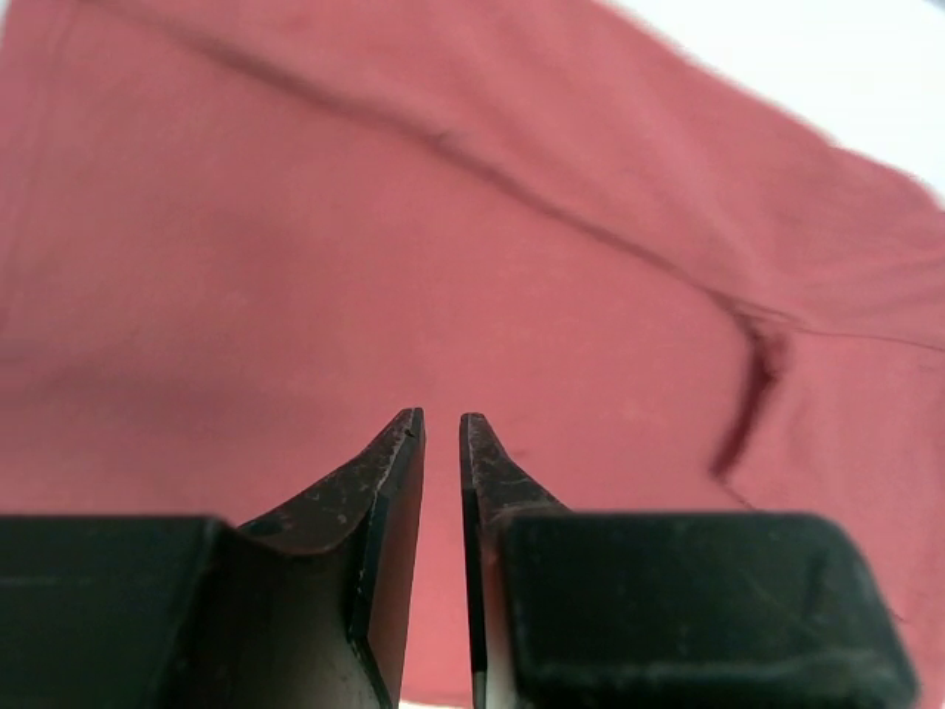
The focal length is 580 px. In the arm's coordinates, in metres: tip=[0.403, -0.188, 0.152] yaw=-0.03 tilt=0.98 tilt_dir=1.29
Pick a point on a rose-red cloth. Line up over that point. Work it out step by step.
Rose-red cloth: at (293, 220)
Spot straight below the gripper: (356, 409)
Gap right in the image ≈ -0.030 m
Gap up in the image ≈ 0.085 m
Image right, in the arm's axes = (cos(yaw), sin(yaw)) = (cos(-0.03), sin(-0.03)) = (1.000, -0.030)
Image up, in the arm's axes = (-sin(yaw), cos(yaw)) = (0.030, 1.000)
Move = gap right * image right + gap up * image up = -0.030 * (1.000, -0.030) + 0.085 * (0.030, 1.000) = (-0.027, 0.086) m
New position = tip + move = (0.403, -0.188) + (-0.027, 0.086) = (0.376, -0.102) m
Length of the move = sqrt((-0.027)^2 + 0.086^2) = 0.090 m
Lined up before moving (within 0.02 m)? 0.090 >= 0.02, so no
